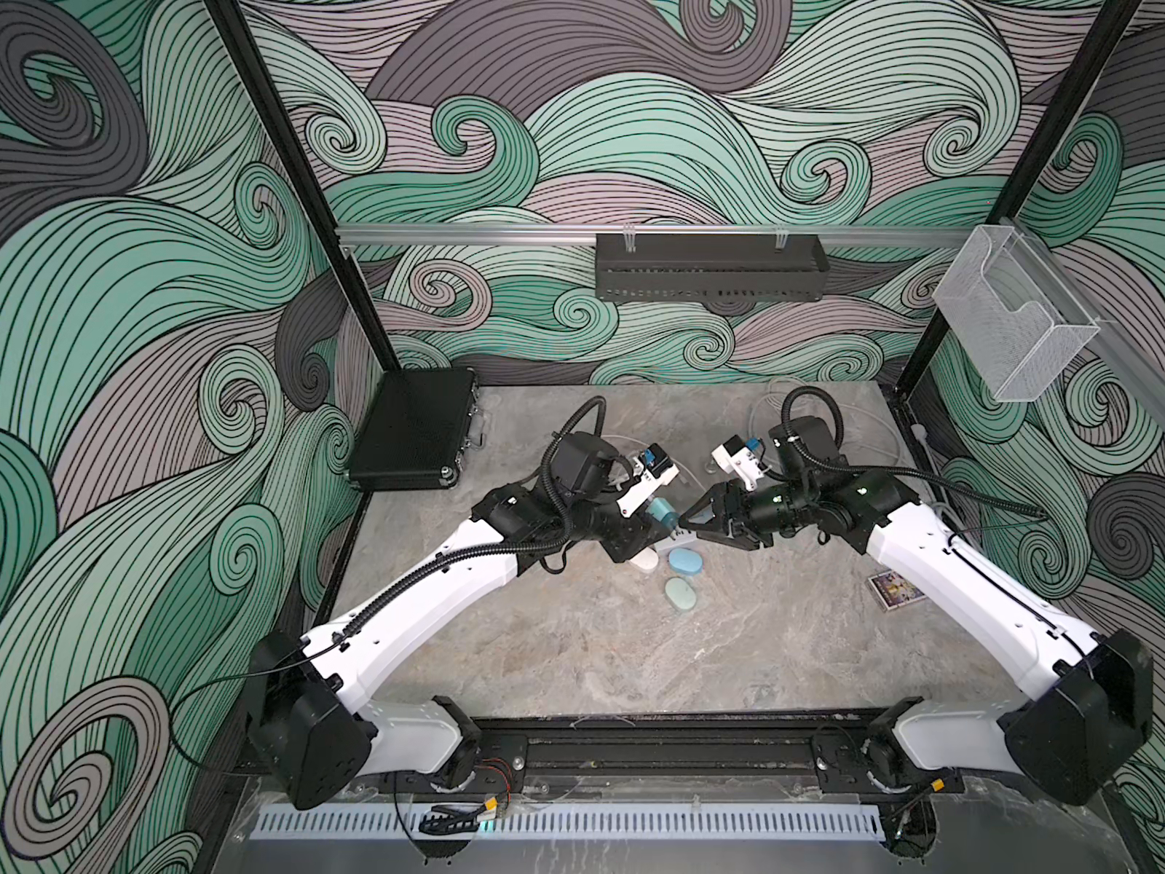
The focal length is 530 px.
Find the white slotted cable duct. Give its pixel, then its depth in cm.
(861, 819), 71.2 cm
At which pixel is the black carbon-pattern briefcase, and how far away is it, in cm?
(418, 424), 109.1 cm
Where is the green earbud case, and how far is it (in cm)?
(678, 591), 90.4 cm
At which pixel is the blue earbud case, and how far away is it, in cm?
(684, 560), 93.1 cm
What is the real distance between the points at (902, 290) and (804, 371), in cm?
26.5
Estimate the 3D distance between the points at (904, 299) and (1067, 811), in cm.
87.6
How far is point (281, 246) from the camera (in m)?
0.858
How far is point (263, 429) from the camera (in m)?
0.812
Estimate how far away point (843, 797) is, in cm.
72.3
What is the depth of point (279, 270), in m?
0.857
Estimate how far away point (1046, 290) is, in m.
0.823
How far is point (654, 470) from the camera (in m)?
0.645
